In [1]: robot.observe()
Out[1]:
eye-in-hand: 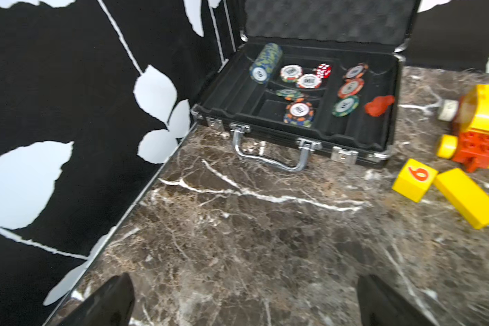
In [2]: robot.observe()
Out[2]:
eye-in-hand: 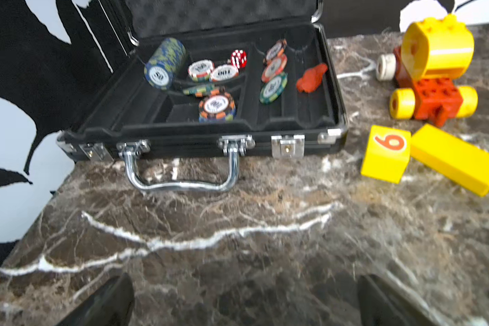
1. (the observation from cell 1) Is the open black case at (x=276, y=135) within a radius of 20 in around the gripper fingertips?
yes
